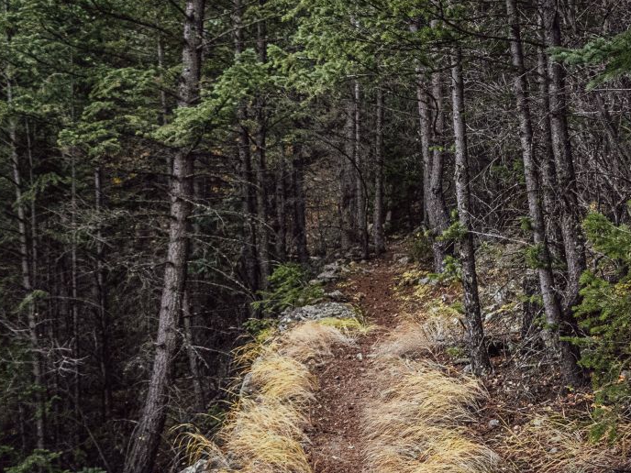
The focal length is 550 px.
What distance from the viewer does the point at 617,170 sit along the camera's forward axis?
5.21 metres

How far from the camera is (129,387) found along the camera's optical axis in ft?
43.0

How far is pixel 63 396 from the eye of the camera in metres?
11.1

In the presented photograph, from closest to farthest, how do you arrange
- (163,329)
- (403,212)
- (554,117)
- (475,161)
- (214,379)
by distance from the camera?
(554,117) < (163,329) < (214,379) < (475,161) < (403,212)

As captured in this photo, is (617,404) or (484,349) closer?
(617,404)

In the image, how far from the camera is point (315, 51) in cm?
525

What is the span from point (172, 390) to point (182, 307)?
1409 mm

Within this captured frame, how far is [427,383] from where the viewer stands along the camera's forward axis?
594 centimetres

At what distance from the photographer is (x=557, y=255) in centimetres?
521

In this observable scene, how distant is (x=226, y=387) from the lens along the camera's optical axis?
31.5ft

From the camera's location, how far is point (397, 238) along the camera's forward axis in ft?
64.2

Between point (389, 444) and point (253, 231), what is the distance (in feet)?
26.8

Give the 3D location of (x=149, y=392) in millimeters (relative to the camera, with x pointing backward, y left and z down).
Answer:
(-8466, 2495, 2385)

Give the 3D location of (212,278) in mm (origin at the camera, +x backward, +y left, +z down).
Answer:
(-13232, 2431, 1001)

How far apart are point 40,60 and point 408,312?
24.8 feet

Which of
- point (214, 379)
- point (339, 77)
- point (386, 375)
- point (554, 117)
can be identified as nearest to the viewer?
point (554, 117)

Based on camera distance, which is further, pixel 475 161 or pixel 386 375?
pixel 475 161

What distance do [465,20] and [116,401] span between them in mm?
11698

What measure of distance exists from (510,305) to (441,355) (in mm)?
1336

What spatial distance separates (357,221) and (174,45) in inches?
355

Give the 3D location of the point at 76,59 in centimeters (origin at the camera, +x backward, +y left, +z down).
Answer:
(-976, 416, -311)

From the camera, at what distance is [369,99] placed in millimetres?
16491

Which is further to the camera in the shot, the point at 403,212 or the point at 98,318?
the point at 403,212
